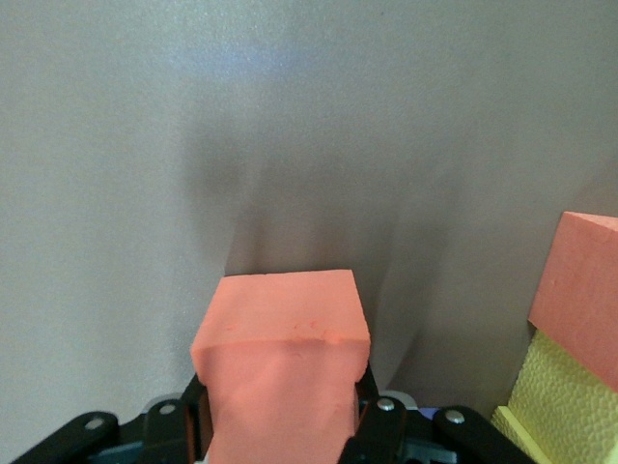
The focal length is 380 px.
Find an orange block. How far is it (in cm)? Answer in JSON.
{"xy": [575, 300], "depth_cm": 17.4}
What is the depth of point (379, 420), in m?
0.106
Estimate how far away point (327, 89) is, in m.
0.159
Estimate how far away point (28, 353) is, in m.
0.186
